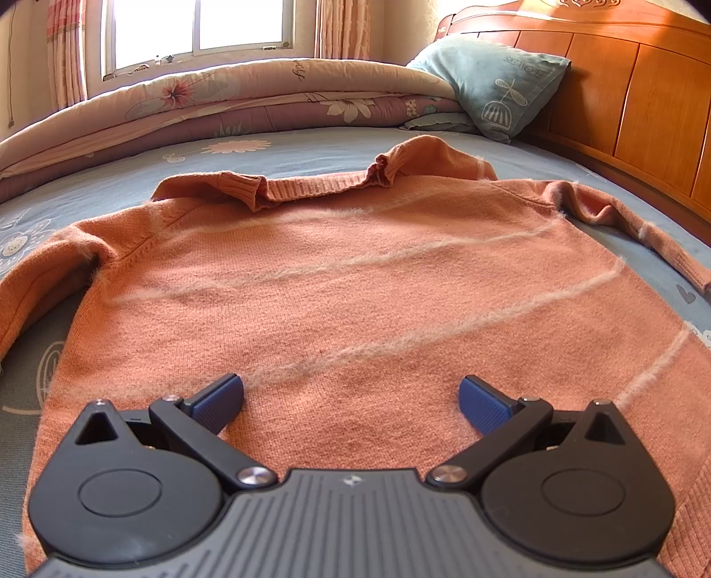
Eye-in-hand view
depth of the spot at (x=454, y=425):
132 millimetres
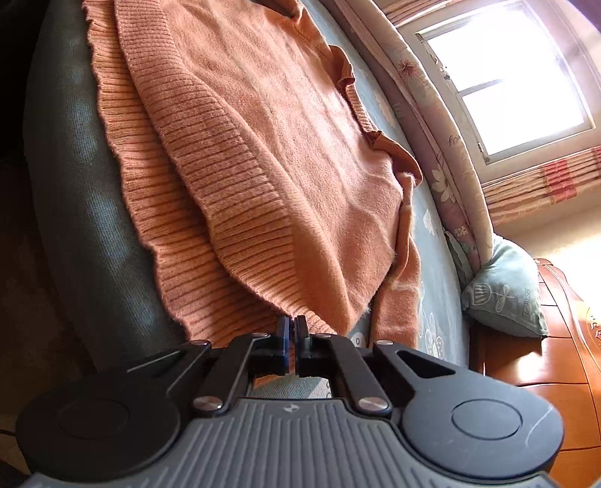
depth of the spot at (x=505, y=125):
1801 millimetres
